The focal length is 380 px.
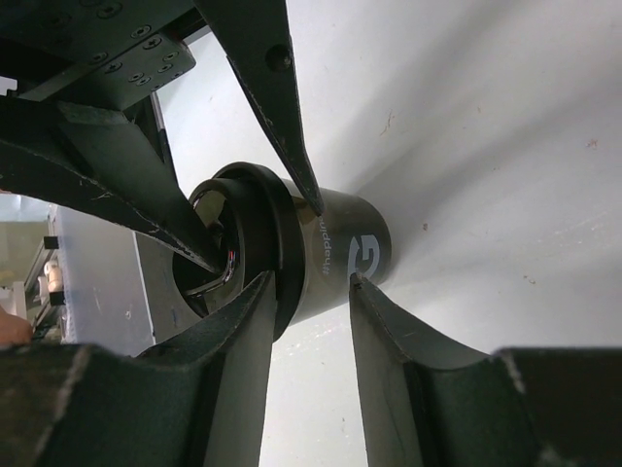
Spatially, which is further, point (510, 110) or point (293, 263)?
point (510, 110)

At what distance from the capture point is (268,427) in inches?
12.31

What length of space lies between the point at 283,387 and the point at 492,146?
22.9 centimetres

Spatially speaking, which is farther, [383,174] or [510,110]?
[383,174]

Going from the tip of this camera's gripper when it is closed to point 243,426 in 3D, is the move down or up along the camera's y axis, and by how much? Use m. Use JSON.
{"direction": "down", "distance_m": 0.024}

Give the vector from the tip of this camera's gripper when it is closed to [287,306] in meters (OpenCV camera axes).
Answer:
(-0.010, 0.012, 0.007)

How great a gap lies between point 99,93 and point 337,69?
16.9 centimetres

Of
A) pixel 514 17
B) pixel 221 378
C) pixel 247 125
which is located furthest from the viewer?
pixel 247 125

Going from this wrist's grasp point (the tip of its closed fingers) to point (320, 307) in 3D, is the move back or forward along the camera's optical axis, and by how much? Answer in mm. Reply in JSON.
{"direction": "forward", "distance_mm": 32}

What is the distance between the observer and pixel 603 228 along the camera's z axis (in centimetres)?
15.8

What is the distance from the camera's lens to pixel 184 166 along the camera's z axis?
1.363 feet

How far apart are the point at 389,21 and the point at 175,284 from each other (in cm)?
19.9

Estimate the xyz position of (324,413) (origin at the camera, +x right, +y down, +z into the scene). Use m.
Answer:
(0.006, 0.126, 0.269)

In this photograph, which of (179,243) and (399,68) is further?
(399,68)

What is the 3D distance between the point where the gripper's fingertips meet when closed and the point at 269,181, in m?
0.046

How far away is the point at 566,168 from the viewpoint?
16.8 cm

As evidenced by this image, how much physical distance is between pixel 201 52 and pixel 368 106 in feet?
0.773

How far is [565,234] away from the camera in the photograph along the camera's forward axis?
168 mm

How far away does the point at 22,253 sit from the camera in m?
1.262

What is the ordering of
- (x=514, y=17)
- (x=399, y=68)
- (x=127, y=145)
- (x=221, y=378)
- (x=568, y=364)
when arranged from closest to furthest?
(x=568, y=364) < (x=221, y=378) < (x=127, y=145) < (x=514, y=17) < (x=399, y=68)

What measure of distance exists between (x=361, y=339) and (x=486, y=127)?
0.140m

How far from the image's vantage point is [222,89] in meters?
0.363

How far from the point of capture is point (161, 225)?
0.468 ft

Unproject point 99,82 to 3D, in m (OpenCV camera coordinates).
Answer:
(-0.073, -0.052, 0.127)

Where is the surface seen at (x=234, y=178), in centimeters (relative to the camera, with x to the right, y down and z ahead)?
(-3.7, -2.6, 17.3)

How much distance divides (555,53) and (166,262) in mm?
403

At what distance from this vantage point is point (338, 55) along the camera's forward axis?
260 mm
